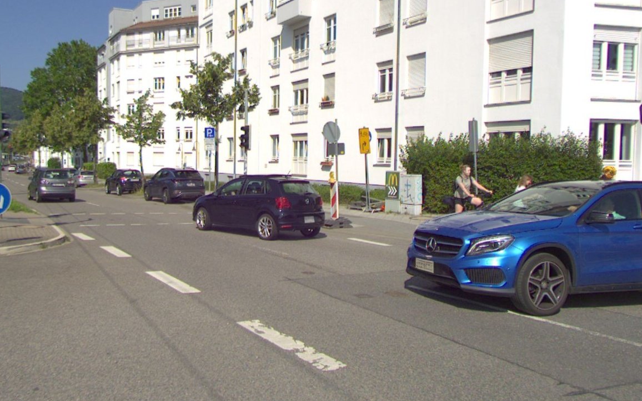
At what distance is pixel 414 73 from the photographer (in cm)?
2312

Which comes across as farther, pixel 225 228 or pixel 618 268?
pixel 225 228

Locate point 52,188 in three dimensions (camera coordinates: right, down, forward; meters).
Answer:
(-12.18, -0.48, 23.66)

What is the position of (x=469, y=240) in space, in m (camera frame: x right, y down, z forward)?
(1.66, 0.44, 6.60)

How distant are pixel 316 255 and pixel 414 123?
1382cm

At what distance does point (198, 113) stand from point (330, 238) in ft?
40.2

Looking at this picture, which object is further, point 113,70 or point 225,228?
point 113,70

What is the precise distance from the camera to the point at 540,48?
60.8ft

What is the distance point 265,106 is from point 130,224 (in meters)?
19.3

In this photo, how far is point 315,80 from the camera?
28825mm

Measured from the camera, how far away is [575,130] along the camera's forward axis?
18143mm

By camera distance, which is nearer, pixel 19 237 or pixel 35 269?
pixel 35 269

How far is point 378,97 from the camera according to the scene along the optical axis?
25.0 meters

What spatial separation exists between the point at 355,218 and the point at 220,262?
9462 mm

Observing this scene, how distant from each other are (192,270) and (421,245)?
3.35 metres

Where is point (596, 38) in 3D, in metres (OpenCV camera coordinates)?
(8.36, -4.82, 18.23)

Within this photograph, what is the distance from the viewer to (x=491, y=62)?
20150 mm

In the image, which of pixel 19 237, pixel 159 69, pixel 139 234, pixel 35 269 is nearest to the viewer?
pixel 35 269

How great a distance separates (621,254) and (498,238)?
1.59 meters

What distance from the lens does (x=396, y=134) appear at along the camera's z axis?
24.0 m

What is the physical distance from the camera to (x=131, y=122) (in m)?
30.2

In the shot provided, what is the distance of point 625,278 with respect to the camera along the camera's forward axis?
701cm

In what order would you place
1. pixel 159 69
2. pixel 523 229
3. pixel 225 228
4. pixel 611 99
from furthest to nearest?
pixel 159 69 > pixel 611 99 > pixel 225 228 > pixel 523 229
